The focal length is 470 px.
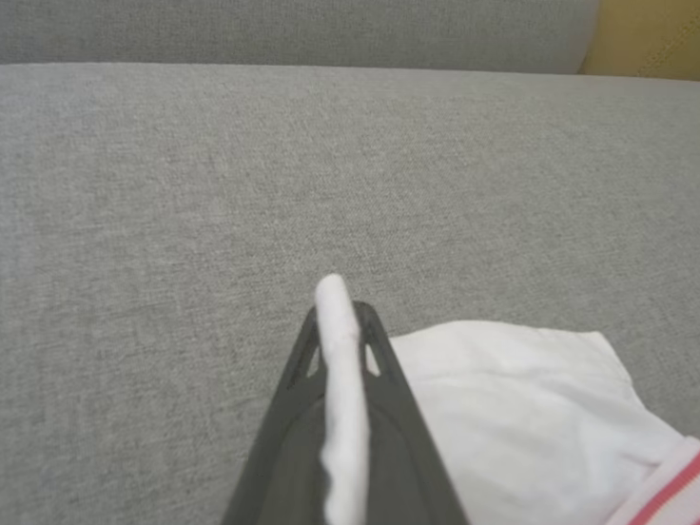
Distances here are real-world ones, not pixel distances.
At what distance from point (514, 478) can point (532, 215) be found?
0.328 ft

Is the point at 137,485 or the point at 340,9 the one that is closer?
the point at 137,485

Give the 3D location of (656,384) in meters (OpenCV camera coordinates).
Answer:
(0.102, 0.041, 0.153)

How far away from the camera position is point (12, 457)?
9.4cm

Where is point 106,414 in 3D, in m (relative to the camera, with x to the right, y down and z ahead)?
(-0.056, 0.035, 0.104)

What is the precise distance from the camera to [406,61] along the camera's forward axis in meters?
0.347

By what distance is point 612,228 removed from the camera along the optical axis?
187mm

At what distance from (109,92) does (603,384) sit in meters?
0.184

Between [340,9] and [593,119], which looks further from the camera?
[340,9]

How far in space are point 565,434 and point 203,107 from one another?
15.5 centimetres

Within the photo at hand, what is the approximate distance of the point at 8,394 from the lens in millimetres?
100

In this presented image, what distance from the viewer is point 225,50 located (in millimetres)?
286

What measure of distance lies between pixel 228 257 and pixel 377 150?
7.3cm

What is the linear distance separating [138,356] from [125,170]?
2.36 inches

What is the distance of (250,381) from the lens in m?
0.117

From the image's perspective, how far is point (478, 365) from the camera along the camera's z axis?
125 mm

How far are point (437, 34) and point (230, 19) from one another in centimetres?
15.3

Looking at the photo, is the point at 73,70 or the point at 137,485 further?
the point at 73,70

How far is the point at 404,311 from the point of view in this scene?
14.0 centimetres

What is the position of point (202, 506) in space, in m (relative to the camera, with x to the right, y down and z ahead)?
(-0.033, 0.054, 0.100)

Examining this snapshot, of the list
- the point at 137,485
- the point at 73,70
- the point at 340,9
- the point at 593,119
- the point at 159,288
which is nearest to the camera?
the point at 137,485

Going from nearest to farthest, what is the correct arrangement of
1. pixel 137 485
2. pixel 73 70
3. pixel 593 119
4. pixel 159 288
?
pixel 137 485, pixel 159 288, pixel 73 70, pixel 593 119

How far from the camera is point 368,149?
17.4cm
